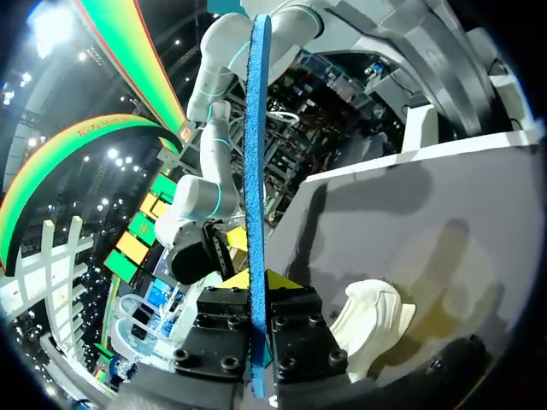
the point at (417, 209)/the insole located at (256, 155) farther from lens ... The point at (417, 209)
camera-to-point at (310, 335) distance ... 5.9 cm
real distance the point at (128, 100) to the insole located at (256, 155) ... 603.8 cm
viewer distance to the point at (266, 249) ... 92.1 cm
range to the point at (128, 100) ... 341.4 cm
